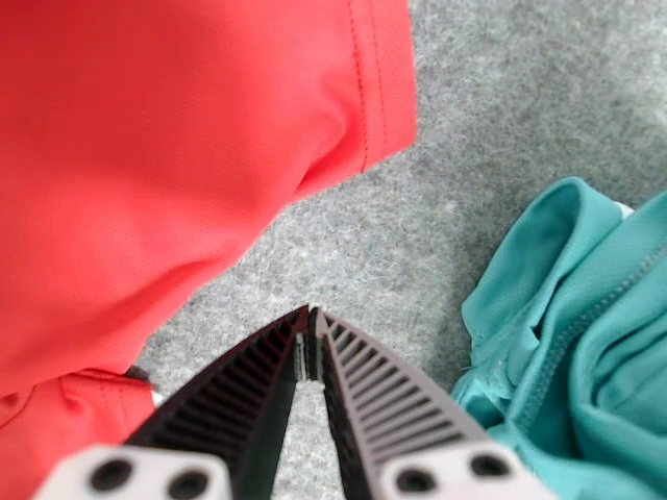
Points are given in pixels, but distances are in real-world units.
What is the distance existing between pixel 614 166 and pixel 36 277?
7.52 inches

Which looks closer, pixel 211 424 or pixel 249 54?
pixel 211 424

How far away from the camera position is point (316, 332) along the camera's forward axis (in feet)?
0.395

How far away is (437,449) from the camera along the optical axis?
0.261 ft

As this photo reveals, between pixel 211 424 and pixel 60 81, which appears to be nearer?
pixel 211 424

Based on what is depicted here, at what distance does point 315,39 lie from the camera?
0.134m

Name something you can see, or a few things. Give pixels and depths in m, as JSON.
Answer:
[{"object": "teal shirt", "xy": [572, 332], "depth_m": 0.152}]

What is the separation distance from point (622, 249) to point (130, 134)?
5.85 inches

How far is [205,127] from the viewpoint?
0.135 metres

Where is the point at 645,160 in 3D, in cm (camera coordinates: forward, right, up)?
(16.6, 11.2, 2.9)

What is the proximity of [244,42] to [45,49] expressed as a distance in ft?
0.173

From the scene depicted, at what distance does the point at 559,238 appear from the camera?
0.159m

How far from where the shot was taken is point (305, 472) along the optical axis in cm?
19.0

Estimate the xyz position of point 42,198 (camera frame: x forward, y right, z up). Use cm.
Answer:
(13.4, -7.9, 1.3)

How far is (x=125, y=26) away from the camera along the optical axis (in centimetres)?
12.7

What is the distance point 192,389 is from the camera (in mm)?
94

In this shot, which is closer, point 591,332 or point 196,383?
point 196,383

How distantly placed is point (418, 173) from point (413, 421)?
0.095m
